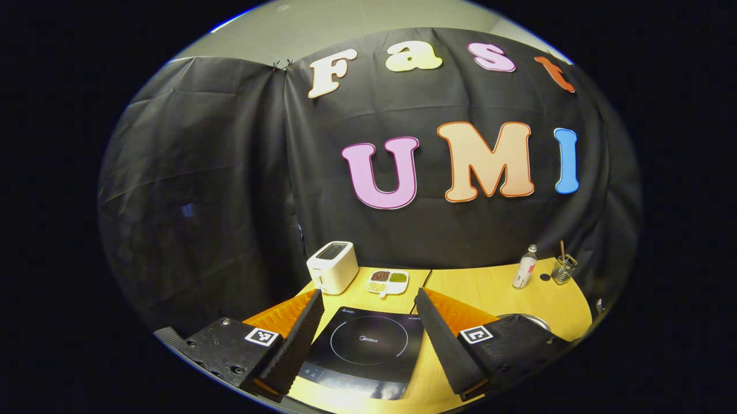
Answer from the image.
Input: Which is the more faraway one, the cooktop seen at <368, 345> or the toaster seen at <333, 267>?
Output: toaster
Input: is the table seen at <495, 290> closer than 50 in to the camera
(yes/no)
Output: Yes.
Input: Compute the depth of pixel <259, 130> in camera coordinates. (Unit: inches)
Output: 24.3
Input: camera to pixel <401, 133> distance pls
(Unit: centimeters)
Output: 60.6
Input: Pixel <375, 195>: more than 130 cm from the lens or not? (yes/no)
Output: No.
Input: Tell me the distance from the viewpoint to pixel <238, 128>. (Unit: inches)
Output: 20.4
